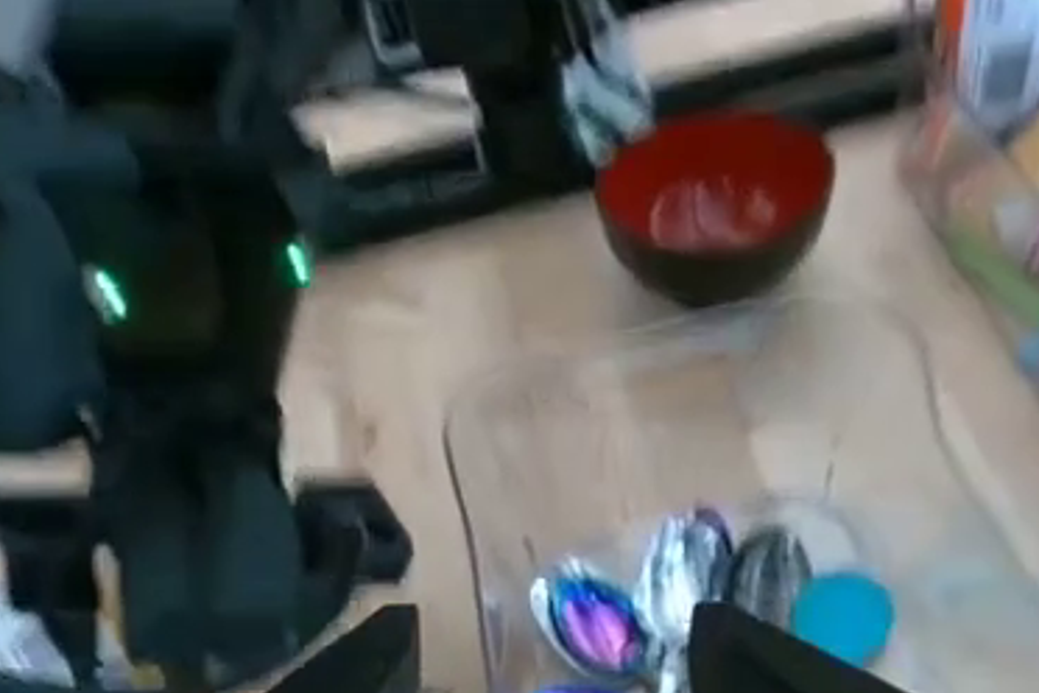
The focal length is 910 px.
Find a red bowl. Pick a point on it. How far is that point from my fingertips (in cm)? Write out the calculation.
Where the fingertips would meet: pixel (553, 638), depth ≈ 10.9 cm
Red bowl: pixel (713, 188), depth ≈ 47.4 cm
Forward = object depth - fingertip depth = 47.4 - 10.9 = 36.5 cm
Right of the fingertips ≈ 12.0 cm
Down from the fingertips ≈ -17.4 cm
Distance = sqrt(forward^2 + right^2 + down^2) = sqrt(36.5^2 + 12.0^2 + (-17.4)^2) = 42.2 cm
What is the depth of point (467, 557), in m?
0.419
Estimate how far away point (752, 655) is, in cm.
8.8
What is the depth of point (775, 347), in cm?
45.3
